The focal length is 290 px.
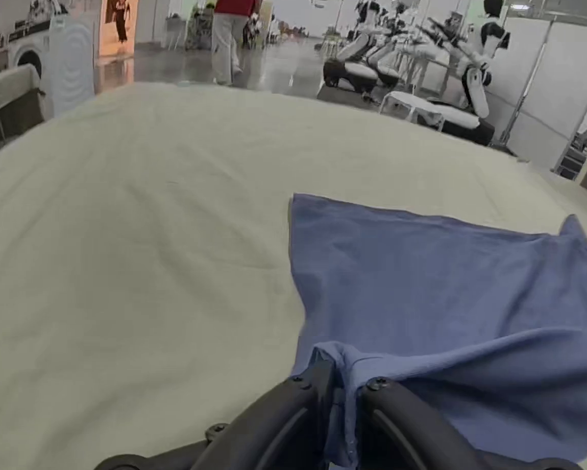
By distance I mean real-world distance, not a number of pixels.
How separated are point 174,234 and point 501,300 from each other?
1.188 ft

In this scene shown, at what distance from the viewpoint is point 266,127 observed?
1.937 feet

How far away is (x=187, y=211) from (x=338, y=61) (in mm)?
3717

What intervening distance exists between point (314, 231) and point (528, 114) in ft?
11.56

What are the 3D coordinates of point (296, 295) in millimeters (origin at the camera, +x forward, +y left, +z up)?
(253, -2, -53)

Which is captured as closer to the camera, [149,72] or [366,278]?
[366,278]

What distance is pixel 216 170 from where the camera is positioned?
0.41 m

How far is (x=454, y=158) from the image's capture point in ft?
2.15

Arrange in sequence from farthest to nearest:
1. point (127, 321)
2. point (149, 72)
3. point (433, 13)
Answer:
point (433, 13)
point (149, 72)
point (127, 321)

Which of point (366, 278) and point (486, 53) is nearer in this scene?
point (366, 278)

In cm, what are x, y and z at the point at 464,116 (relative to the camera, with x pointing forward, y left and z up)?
(208.2, -144.3, 105.4)

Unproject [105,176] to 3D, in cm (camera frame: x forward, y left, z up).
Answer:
(37.3, 28.2, 8.5)

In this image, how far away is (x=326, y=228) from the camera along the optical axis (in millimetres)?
331

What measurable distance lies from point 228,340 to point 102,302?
0.397 feet

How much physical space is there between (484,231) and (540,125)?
310.9 centimetres

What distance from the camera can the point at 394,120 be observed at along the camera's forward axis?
85.4 centimetres

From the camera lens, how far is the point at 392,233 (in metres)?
0.34

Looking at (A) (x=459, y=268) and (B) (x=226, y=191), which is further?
(B) (x=226, y=191)

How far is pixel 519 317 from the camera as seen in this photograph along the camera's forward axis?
0.796 ft

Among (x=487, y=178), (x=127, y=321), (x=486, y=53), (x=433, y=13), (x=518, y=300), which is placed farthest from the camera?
(x=433, y=13)

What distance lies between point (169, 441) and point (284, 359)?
0.336 feet

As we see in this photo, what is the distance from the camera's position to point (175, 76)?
3.26 meters

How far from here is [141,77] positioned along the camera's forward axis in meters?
3.22
